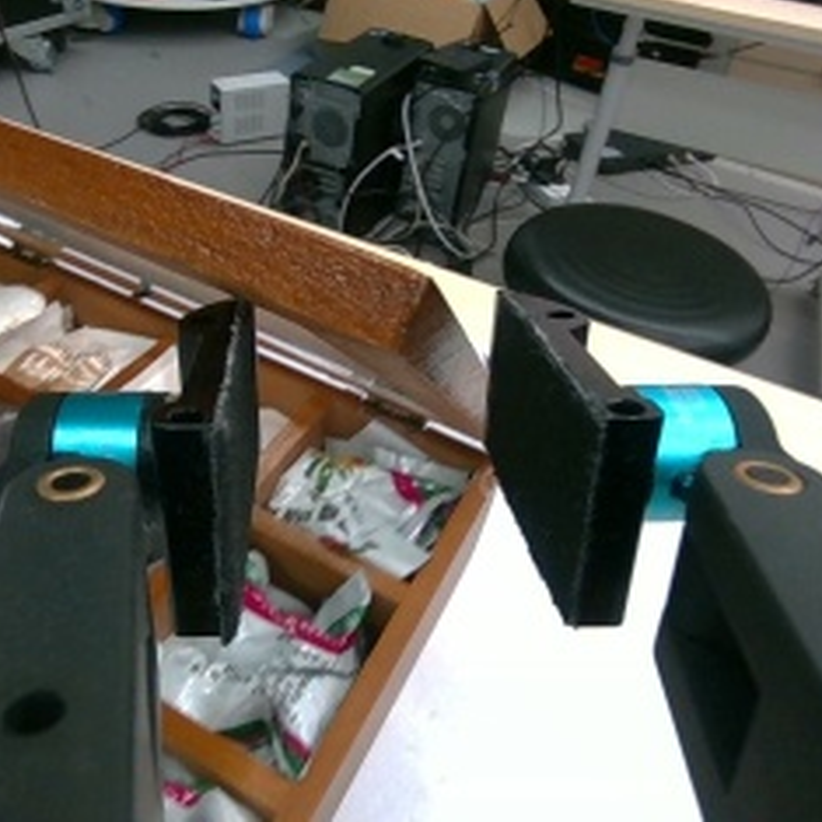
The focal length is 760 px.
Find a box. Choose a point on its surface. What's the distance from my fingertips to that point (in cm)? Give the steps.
Where the fingertips would meet: at (374, 445), depth ≈ 11.2 cm
Box: at (442, 19), depth ≈ 222.1 cm
Ahead = object depth - fingertip depth = 222.1 - 11.2 = 210.9 cm
Right of the fingertips ≈ 36.8 cm
Down from the fingertips ≈ -112.6 cm
Distance = √(ahead² + right² + down²) = √(210.9² + 36.8² + (-112.6)²) = 241.9 cm
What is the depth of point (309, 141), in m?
1.588
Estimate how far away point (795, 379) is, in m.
1.500
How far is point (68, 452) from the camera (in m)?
0.084
